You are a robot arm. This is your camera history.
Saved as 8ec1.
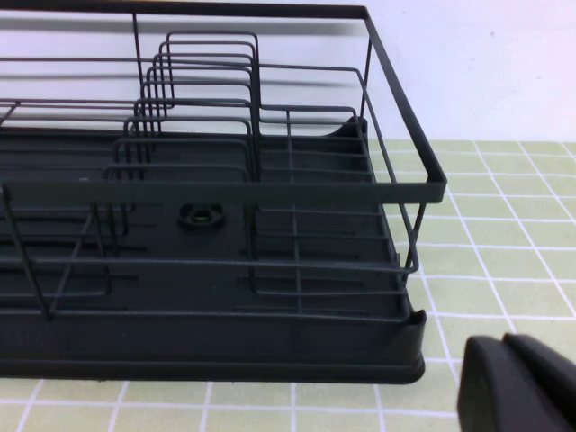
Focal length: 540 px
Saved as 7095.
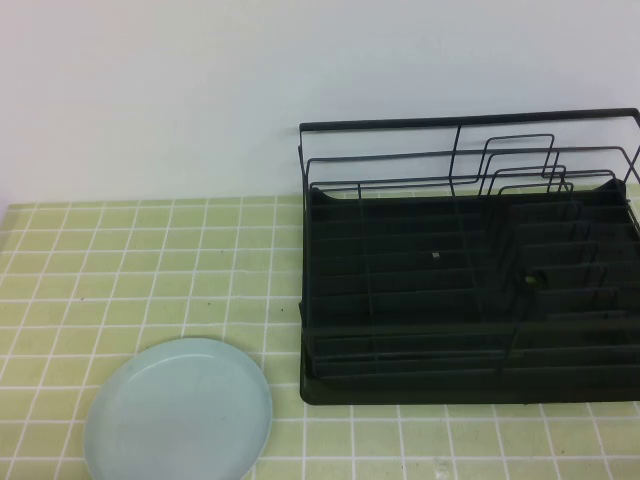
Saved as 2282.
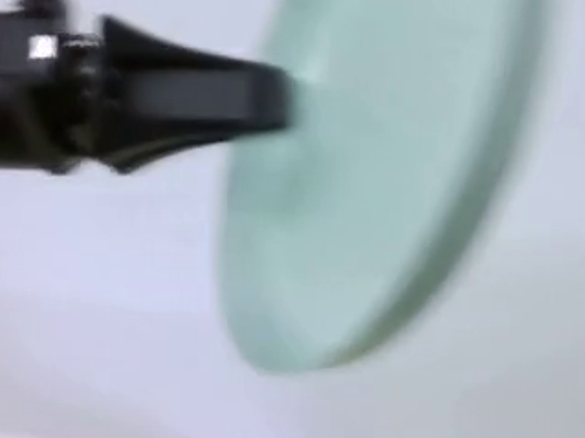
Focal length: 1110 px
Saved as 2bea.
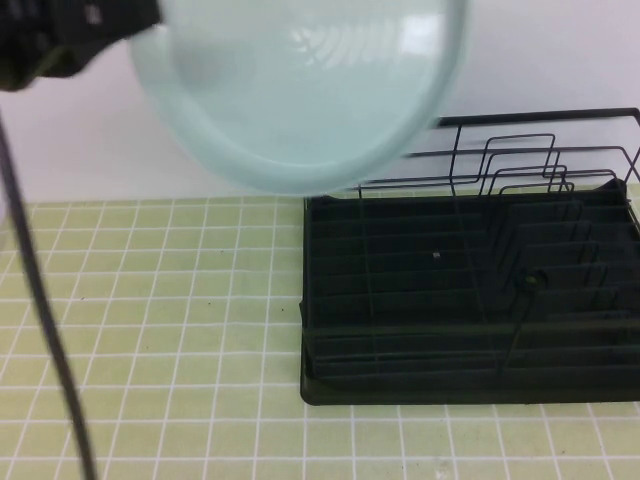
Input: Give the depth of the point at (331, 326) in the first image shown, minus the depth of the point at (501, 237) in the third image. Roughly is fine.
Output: -36 centimetres
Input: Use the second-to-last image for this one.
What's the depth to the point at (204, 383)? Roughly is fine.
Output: 97 centimetres
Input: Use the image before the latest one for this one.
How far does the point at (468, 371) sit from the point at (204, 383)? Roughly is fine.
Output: 28 centimetres
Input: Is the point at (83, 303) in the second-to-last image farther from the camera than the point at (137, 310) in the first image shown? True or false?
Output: true
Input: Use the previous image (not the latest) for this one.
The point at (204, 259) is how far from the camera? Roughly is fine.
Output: 91 centimetres
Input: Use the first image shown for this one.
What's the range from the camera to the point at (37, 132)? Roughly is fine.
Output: 54 centimetres
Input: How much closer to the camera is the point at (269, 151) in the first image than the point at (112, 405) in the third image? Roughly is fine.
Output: 54 centimetres
